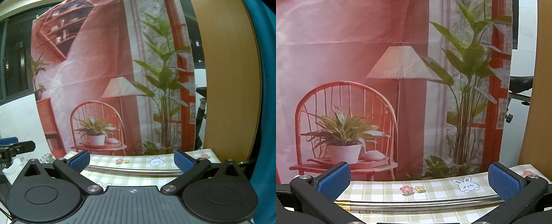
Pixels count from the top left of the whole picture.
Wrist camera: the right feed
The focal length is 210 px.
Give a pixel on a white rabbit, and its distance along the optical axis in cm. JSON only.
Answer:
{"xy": [466, 186], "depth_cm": 67.5}

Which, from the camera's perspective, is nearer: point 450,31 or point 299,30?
point 299,30

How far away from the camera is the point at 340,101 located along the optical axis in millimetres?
765

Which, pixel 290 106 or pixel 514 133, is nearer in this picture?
pixel 290 106

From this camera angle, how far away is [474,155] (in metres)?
0.947

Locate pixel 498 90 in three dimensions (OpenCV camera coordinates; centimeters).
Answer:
(37.4, -9.5, 89.1)

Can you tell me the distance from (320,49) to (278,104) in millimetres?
275

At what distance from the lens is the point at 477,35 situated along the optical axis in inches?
31.68

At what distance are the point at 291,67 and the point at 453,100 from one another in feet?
2.148

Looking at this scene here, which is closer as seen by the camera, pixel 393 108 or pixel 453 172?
pixel 393 108

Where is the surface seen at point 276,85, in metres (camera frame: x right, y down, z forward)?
(-0.526, -0.102, 0.692)

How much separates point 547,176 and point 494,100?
410mm

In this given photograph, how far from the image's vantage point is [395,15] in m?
0.720

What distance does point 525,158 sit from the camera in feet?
2.675

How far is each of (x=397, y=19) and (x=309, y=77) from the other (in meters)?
0.384

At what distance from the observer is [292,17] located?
0.641 m

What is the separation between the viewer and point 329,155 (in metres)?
0.814

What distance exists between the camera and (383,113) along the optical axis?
2.676 feet
